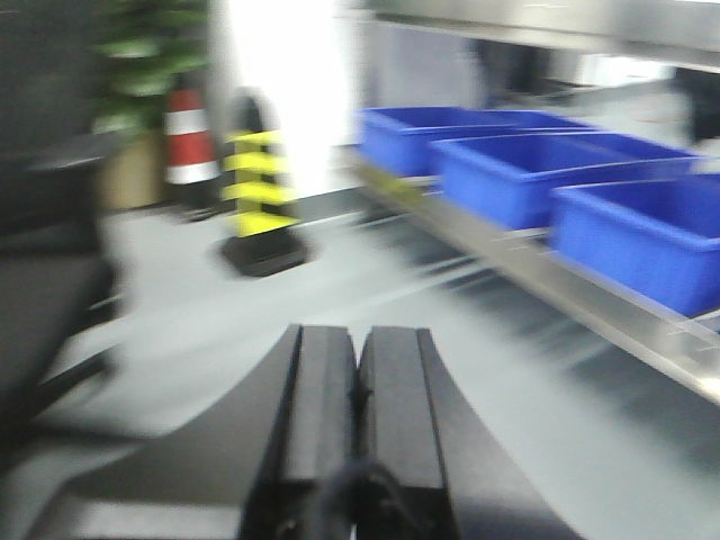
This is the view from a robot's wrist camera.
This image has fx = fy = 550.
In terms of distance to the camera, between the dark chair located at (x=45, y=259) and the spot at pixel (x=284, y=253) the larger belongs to the spot at pixel (x=284, y=253).
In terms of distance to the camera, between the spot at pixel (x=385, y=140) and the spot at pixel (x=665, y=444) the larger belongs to the spot at pixel (x=385, y=140).
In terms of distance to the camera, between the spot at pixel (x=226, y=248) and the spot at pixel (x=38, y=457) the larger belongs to the spot at pixel (x=226, y=248).
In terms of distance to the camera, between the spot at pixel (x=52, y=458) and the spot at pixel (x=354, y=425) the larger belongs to the spot at pixel (x=52, y=458).
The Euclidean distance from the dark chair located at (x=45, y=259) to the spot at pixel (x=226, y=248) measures 1.01 m.
